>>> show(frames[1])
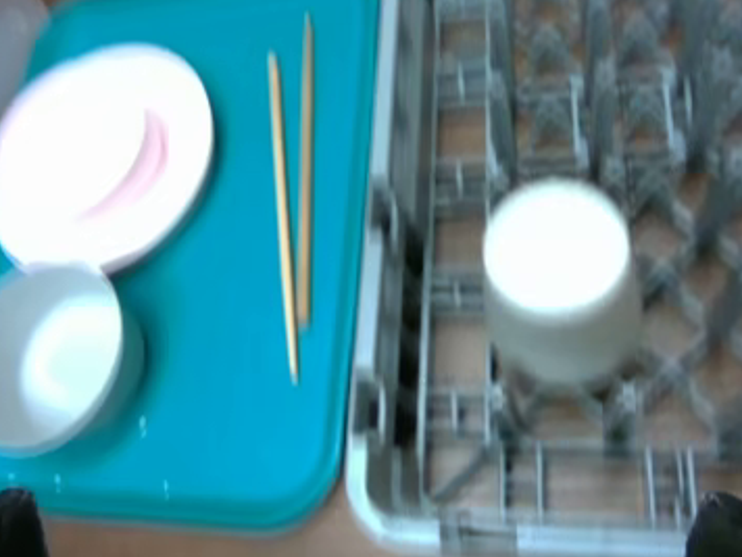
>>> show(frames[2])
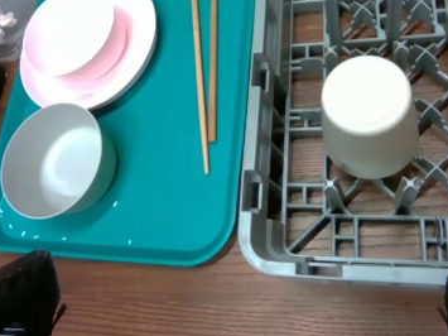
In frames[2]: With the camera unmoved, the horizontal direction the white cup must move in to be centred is left.
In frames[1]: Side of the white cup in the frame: right.
